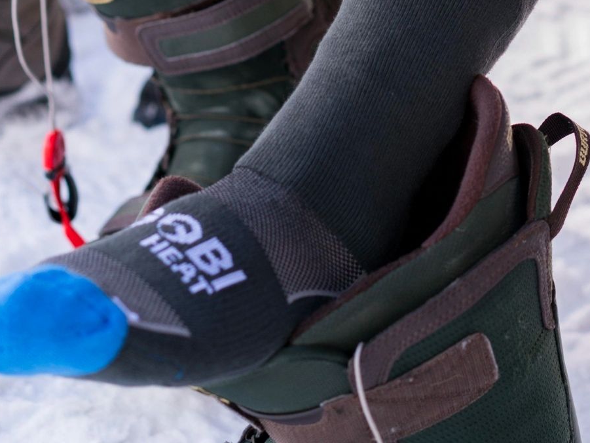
1. Along whichever side is longest, how long is the boot pull loop?
around 6.7 centimeters
2. Need to know the nearer one: the boot pull loop or the white lace seen at (44, 14).
the boot pull loop
